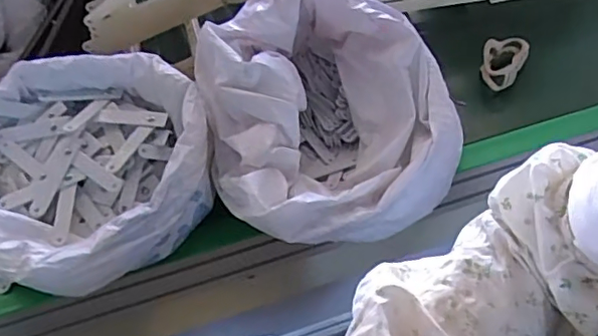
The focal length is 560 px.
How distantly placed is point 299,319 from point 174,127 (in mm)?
881

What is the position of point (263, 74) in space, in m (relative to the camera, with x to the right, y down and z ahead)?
(-0.041, -0.115, 0.693)

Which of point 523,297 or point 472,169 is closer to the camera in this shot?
point 523,297

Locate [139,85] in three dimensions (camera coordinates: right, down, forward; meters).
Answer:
(-0.196, -0.103, 0.726)

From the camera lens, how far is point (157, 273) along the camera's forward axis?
2.375 ft

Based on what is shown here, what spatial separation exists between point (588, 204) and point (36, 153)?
0.62 meters

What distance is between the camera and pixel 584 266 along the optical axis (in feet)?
1.05

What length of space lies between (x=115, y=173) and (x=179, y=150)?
0.269 ft

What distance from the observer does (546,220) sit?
0.33 metres

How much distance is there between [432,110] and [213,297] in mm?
411

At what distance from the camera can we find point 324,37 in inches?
33.04

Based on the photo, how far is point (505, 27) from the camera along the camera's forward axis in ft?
3.26

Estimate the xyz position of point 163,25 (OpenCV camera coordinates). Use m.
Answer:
(-0.223, -0.239, 0.962)

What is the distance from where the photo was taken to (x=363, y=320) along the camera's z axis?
13.05 inches

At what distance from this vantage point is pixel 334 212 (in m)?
0.63

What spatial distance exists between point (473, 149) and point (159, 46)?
22.48 inches

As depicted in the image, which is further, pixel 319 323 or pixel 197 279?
pixel 319 323

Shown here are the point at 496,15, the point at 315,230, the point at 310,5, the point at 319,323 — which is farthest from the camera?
the point at 319,323

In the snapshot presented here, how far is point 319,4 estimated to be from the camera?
2.568ft

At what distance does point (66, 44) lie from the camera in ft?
3.26

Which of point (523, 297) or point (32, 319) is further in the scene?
point (32, 319)

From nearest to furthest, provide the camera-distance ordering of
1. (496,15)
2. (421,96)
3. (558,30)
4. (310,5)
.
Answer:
1. (421,96)
2. (310,5)
3. (558,30)
4. (496,15)

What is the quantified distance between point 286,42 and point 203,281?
1.126 ft
